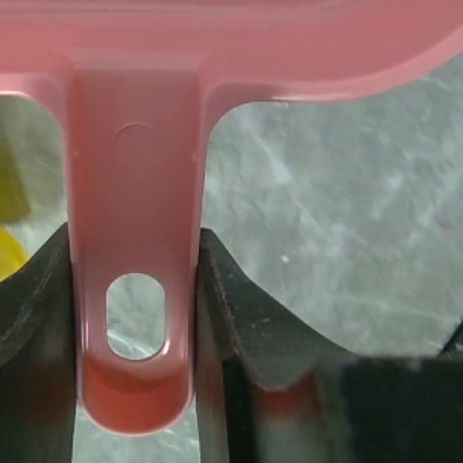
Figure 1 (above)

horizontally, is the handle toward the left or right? left
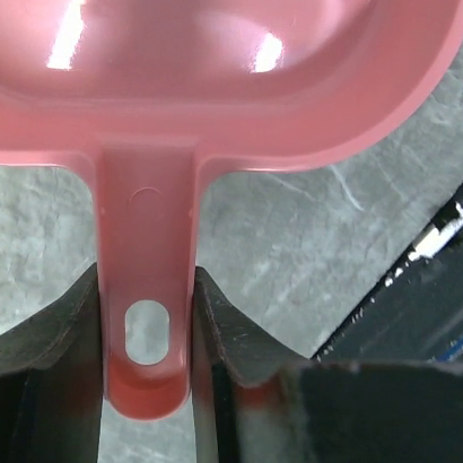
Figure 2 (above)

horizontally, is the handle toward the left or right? left
